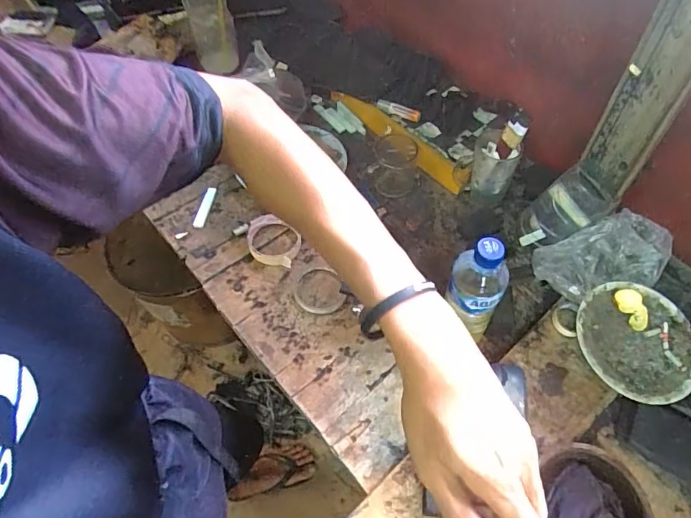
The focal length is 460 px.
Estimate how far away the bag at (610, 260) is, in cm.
68.4
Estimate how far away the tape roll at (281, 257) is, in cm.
75.0
